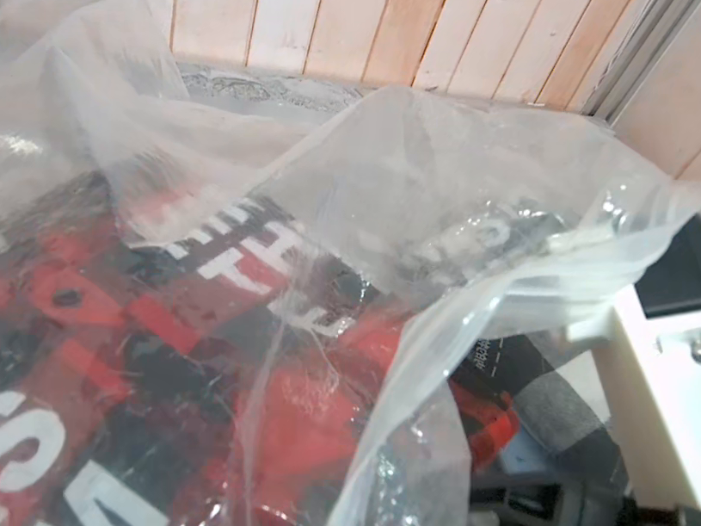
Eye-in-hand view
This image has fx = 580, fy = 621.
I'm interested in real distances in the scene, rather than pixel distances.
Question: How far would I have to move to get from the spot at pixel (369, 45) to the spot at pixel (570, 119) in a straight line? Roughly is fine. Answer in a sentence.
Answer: The spot at pixel (369, 45) and the spot at pixel (570, 119) sit about 285 mm from each other.

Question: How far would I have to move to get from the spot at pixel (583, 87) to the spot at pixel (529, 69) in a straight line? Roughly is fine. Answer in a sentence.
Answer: The spot at pixel (583, 87) and the spot at pixel (529, 69) sit about 91 mm from each other.

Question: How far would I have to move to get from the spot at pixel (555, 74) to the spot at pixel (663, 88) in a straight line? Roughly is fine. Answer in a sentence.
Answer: The spot at pixel (555, 74) and the spot at pixel (663, 88) sit about 123 mm from each other.

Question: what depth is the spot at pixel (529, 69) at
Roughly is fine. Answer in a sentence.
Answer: The spot at pixel (529, 69) appears at a camera distance of 708 mm.

